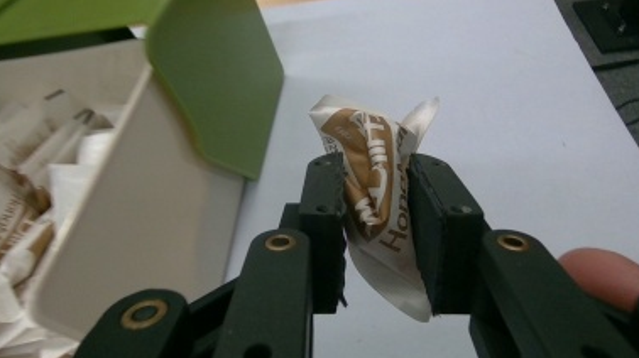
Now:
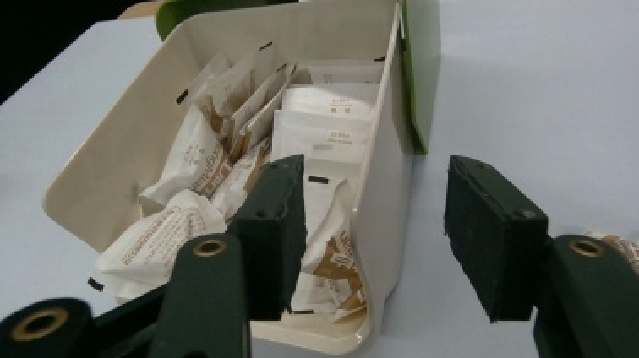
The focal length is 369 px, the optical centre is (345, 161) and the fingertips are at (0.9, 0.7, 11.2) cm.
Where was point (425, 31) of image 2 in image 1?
[227, 61]
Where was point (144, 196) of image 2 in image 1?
out of view
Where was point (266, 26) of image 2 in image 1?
[46, 75]
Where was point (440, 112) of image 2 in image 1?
[278, 132]
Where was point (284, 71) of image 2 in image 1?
[79, 119]
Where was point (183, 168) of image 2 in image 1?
out of view
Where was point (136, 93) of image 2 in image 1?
out of view
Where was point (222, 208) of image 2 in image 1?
[8, 272]
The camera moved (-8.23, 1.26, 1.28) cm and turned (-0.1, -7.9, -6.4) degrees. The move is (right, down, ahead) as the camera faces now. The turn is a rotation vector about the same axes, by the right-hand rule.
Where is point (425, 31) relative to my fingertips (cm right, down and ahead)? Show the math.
In image 1: (227, 61)
Lens distortion: small
With the camera's turn undone = (227, 61) rotated by (0.1, 7.9, 6.4) degrees = (292, 54)
Shift in x = 292 - 425 = -133 px
Pixels from centre = 292 - 345 = -53 px
Depth = (focal length * move right - pixels from centre * move ahead) / shift = (369 * (-8.23) - (-53) * 1.28) / (-133) = (-3036.87 - (-67.84)) / (-133) = -2969.03 / (-133) = 22.3 cm
Right of the camera = (x - centre x) * depth / focal length = (425 - 345) * 22.3 / 369 = 4.8 cm
Down from the camera = (y - centre y) * depth / focal length = (31 - 161) * 22.3 / 369 = -7.9 cm
From the fingertips = (right, down, depth) - fingertips = (4.8, -7.9, 22.3) - (0.9, 0.7, 11.2) = (3.9, -8.6, 11.1) cm
Between the fingers? no
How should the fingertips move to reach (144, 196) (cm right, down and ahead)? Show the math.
In image 1: out of view, so can't triangulate
Estimated depth ~ 18.6 cm
Right of the camera = (x - centre x) * depth / focal length = (144 - 345) * 18.6 / 369 = -10.1 cm
Down from the camera = (y - centre y) * depth / focal length = (196 - 161) * 18.6 / 369 = 1.8 cm
From the fingertips = (right, down, depth) - fingertips = (-10.1, 1.8, 18.6) - (0.9, 0.7, 11.2) = (-11.0, 1.1, 7.4) cm
Between the fingers? no
